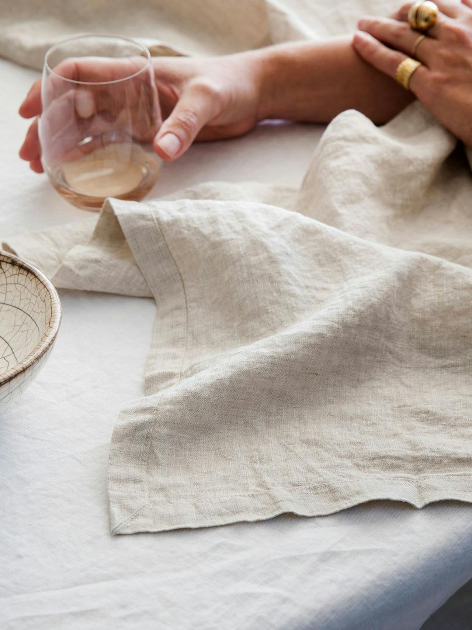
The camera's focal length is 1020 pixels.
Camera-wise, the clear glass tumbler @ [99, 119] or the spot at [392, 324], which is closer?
spot at [392, 324]

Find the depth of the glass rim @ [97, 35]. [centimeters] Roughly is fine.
68

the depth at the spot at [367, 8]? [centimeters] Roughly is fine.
86

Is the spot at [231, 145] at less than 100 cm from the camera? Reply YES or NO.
YES

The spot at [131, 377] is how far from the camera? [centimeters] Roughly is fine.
55

